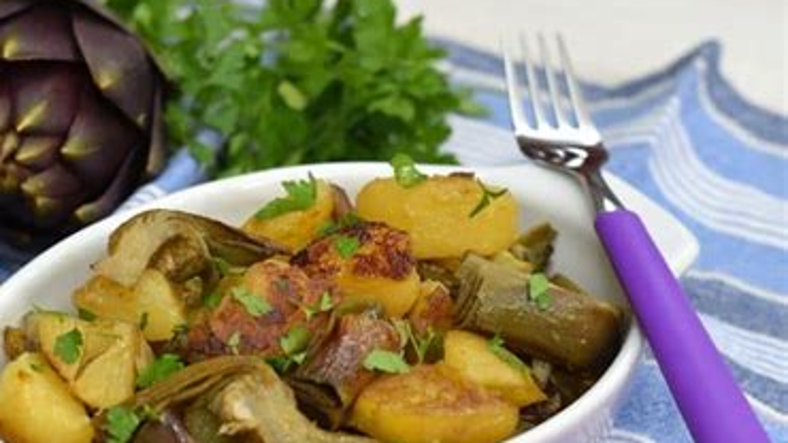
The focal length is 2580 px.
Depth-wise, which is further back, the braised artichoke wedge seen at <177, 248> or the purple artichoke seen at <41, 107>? the purple artichoke
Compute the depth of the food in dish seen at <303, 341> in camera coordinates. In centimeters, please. 76.5 centimeters
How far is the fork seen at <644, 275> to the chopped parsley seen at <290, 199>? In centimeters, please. 11.8 centimeters
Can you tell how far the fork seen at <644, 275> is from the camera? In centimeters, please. 79.9 centimeters
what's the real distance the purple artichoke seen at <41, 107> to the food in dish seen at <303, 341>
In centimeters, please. 21.2 centimeters
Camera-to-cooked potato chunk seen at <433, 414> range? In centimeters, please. 73.5 centimeters
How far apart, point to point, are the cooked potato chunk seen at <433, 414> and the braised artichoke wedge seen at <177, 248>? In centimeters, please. 11.2 centimeters
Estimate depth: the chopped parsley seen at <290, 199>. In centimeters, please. 83.3 centimeters
